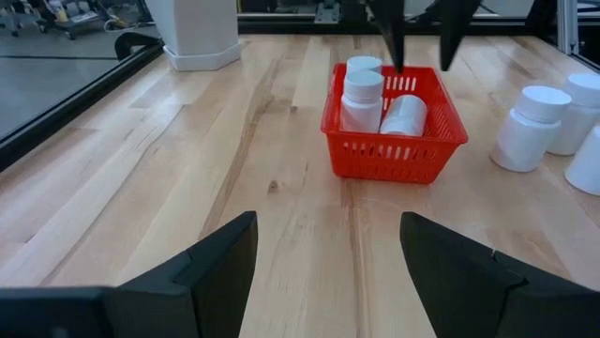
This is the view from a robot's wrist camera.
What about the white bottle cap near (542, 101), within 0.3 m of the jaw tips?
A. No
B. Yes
B
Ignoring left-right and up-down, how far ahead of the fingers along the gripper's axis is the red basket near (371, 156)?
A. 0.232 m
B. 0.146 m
B
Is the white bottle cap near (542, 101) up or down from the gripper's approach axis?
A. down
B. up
B
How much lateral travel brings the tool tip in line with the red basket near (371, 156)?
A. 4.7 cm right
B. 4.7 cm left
A
